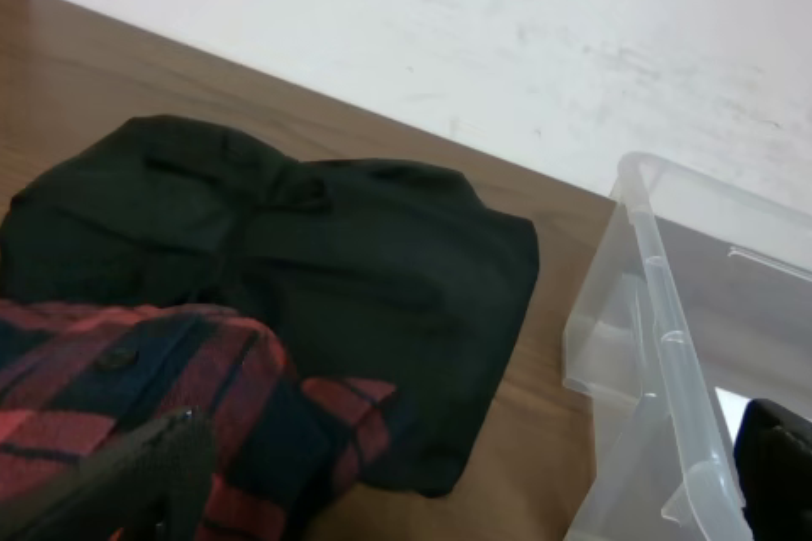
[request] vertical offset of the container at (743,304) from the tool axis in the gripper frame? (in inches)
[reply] down by 6 in
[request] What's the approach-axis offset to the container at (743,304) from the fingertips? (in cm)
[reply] 27 cm
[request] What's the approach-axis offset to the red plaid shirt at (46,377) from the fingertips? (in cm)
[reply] 6 cm
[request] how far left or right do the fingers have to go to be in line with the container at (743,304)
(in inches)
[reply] right by 8 in
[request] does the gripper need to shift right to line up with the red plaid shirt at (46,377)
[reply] no
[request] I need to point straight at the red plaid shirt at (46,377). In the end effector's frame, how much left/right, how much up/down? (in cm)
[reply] left by 13 cm, down by 4 cm
